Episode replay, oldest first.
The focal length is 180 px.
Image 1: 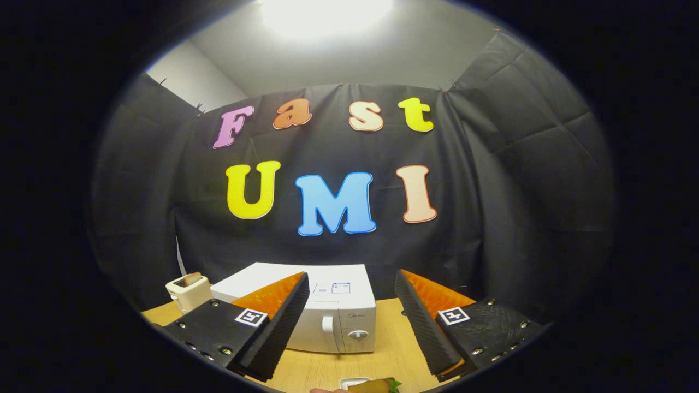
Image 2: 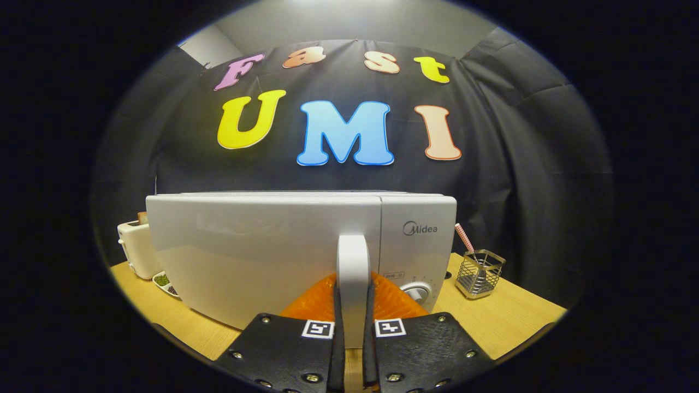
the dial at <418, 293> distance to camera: 13.6 cm
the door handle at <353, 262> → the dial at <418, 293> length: 8.0 cm
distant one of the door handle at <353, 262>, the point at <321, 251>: The point at <321, 251>
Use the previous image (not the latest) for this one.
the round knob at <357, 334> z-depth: 27.5 cm
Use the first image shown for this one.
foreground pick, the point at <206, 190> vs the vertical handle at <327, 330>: The vertical handle at <327, 330>
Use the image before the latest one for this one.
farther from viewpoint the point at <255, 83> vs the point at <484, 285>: The point at <255, 83>
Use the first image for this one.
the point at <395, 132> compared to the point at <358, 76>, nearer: The point at <395, 132>
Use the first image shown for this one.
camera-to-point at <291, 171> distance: 80.0 cm
